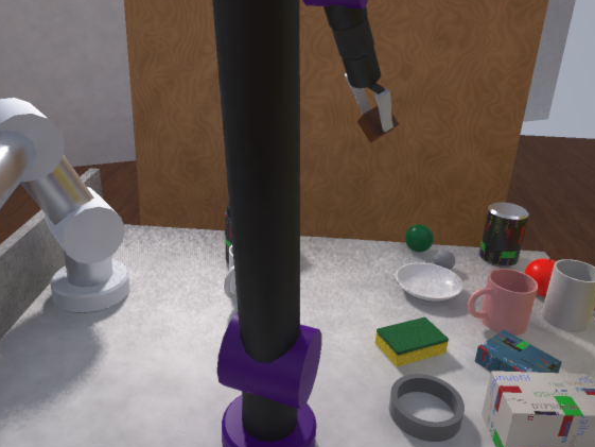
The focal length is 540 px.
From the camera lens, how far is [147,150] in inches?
54.96

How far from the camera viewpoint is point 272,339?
1.797 feet

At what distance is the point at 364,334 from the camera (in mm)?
860

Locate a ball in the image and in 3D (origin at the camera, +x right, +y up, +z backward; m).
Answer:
(444, 259), at (0.277, -0.067, -1.028)

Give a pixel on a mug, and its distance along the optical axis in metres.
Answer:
[506, 303], 0.858 metres

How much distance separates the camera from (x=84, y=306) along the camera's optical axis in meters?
0.863

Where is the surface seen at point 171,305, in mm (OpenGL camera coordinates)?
(-212, -137, -905)

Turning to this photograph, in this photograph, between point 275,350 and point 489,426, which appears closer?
point 275,350

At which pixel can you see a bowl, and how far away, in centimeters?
(429, 281), 100.5 centimeters

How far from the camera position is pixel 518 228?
3.398 feet

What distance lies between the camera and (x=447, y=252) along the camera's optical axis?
1.036m

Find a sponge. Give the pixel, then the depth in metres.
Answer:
(410,341), 0.808 metres

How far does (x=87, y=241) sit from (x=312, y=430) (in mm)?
445

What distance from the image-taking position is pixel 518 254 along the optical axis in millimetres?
1069

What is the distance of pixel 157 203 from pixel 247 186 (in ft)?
3.508

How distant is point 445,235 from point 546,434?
852 mm

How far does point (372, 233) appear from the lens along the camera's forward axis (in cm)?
146.9

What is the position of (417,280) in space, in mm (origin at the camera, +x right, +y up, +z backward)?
(220, -105, -1006)

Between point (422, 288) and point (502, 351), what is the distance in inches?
8.37
